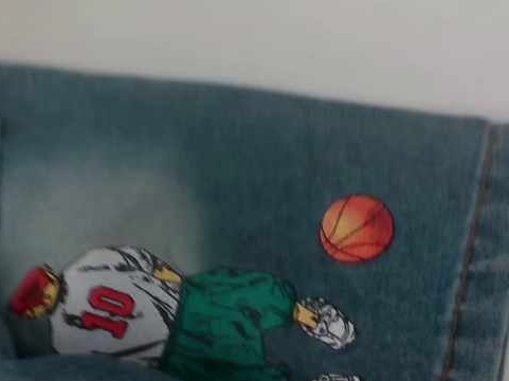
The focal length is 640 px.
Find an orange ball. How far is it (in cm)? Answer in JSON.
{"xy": [358, 228], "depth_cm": 24.5}
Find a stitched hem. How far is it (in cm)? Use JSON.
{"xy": [467, 318], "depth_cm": 21.9}
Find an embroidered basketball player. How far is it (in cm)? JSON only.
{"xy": [181, 328], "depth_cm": 26.9}
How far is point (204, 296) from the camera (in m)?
0.268
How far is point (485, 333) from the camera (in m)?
0.215
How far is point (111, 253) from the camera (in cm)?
29.7
